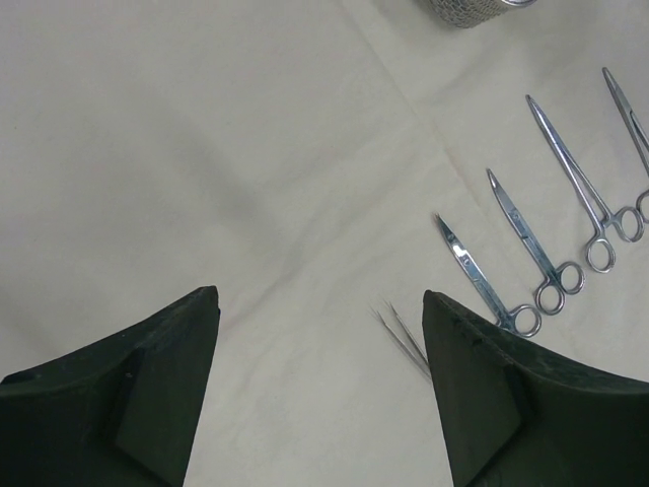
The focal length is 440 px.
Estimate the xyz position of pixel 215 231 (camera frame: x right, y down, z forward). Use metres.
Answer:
(-0.074, -0.008, 0.297)

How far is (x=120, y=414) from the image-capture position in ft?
0.259

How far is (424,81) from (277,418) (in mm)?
269

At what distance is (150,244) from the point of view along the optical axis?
11.36 inches

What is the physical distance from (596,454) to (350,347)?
0.275 m

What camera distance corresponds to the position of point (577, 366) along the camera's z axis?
0.265ft

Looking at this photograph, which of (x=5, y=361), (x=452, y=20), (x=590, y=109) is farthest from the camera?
(x=590, y=109)

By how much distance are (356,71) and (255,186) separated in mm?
108

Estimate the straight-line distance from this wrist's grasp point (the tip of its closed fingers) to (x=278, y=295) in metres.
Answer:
0.165

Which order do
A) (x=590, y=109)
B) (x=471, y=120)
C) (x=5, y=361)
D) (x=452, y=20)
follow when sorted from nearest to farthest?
1. (x=5, y=361)
2. (x=452, y=20)
3. (x=471, y=120)
4. (x=590, y=109)

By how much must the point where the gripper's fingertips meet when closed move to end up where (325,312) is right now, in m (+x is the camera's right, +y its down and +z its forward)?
(0.002, 0.032, 0.170)

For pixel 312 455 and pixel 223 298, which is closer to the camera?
pixel 223 298

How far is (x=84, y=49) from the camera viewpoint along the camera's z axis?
0.270m

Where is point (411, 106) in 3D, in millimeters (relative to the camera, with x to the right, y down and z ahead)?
(63, -100, 320)

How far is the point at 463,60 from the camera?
327mm

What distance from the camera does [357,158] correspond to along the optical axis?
1.033 feet

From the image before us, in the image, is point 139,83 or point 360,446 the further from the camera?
point 360,446

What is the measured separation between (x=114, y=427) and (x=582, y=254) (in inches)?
15.18

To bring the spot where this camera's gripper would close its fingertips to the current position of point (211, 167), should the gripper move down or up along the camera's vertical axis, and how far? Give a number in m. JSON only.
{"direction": "up", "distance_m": 0.069}

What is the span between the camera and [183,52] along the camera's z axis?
28.3cm

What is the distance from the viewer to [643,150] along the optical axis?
368 mm

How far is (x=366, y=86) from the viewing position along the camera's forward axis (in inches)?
12.28

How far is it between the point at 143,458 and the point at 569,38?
402mm

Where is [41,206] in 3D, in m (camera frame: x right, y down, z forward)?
(-0.177, -0.023, 0.272)

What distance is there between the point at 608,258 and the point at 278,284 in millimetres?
284

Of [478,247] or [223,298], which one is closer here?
[223,298]

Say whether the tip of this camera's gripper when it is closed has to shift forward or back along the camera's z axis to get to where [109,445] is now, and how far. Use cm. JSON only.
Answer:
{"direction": "back", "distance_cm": 7.4}
